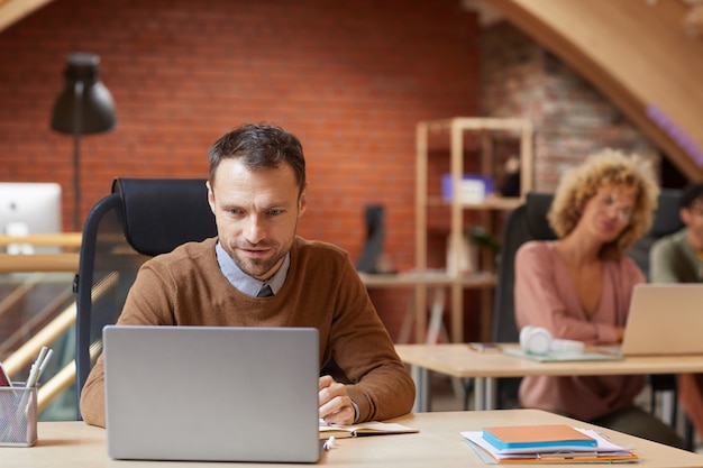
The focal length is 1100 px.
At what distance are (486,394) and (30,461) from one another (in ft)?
5.34

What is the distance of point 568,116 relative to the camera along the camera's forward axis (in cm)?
692

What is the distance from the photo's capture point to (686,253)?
13.2 ft

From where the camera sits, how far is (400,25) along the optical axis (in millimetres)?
7547

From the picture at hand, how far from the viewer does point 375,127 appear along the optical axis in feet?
24.7

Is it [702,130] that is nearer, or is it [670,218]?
[670,218]

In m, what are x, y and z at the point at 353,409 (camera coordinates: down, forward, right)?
(0.29, 1.84, 0.00)

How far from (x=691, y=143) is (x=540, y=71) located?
116cm

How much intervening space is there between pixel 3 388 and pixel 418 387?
167cm

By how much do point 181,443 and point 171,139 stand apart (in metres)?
5.81

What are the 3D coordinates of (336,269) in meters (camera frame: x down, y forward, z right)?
(0.07, 2.09, -0.03)

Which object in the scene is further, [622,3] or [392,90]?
[392,90]

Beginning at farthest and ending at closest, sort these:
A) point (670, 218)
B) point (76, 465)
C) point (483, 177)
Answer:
point (483, 177)
point (670, 218)
point (76, 465)

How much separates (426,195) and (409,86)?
0.76 meters

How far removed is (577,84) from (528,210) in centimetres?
351

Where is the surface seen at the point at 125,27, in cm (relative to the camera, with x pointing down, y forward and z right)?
(-133, 709, -145)

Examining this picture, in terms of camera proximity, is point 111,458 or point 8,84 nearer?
point 111,458

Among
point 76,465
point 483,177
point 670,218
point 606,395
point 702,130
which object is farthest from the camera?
point 483,177

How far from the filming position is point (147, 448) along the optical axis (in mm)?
1539

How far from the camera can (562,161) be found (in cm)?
697

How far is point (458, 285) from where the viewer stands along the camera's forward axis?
7.01 metres

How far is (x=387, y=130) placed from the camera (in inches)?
298

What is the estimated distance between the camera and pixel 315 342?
1493 mm
